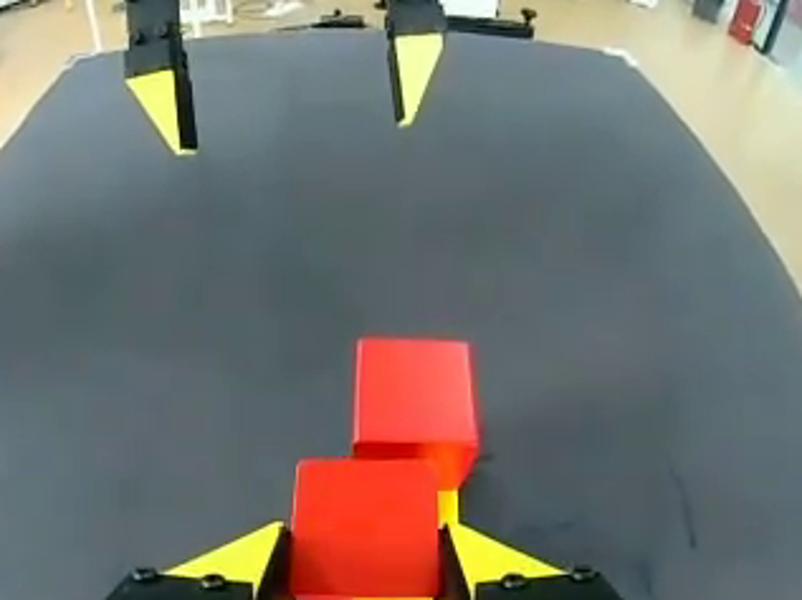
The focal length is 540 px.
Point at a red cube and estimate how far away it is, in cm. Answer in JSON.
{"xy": [413, 381], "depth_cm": 13.1}
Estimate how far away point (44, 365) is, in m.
0.260
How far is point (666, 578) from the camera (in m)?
0.208
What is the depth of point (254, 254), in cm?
31.5
